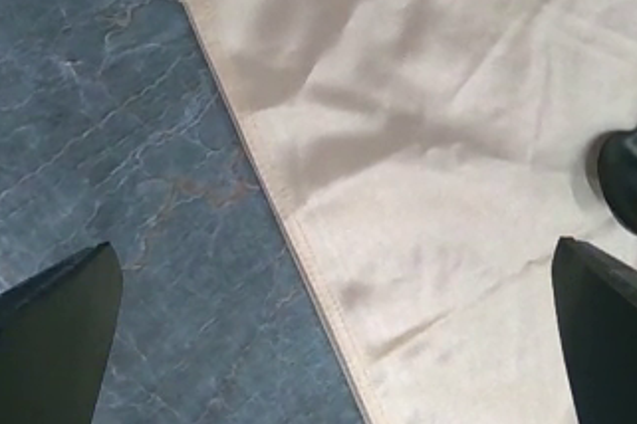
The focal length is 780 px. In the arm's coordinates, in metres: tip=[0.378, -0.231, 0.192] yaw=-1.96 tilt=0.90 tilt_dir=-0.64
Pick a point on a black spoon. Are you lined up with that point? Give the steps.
Black spoon: at (634, 173)
Spot straight below the gripper: (207, 204)
Gap right in the picture: about 0.200 m
Gap up in the picture: about 0.012 m
Picture right, in the arm's axes = (cos(yaw), sin(yaw)) = (cos(-1.96), sin(-1.96)) = (-0.379, -0.925)
Picture up, in the arm's axes = (-sin(yaw), cos(yaw)) = (0.925, -0.379)
Move = gap right * picture right + gap up * picture up = 0.200 * (-0.379, -0.925) + 0.012 * (0.925, -0.379) = (-0.065, -0.190) m
Goal = tip + move = (0.378, -0.231) + (-0.065, -0.190) = (0.313, -0.421) m
Distance to move = sqrt((-0.065)^2 + (-0.190)^2) = 0.201 m
Lined up (within 0.02 m)? 0.201 >= 0.02, so no
